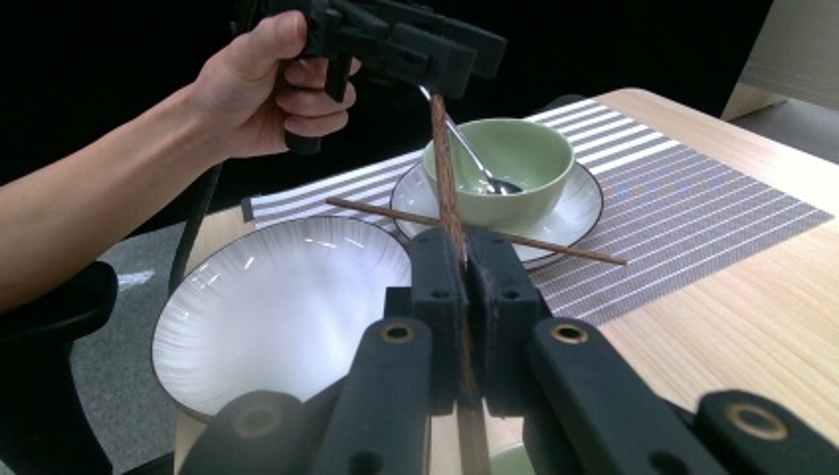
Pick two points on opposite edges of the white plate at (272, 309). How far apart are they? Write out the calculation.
True size ≈ 17.7 cm
Edges: (167, 389), (392, 239)
Apparent size = √((392 - 167)² + (389 - 239)²) = 270 px
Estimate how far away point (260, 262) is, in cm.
35.3
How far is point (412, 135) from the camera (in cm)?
153.6
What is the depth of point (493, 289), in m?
0.081
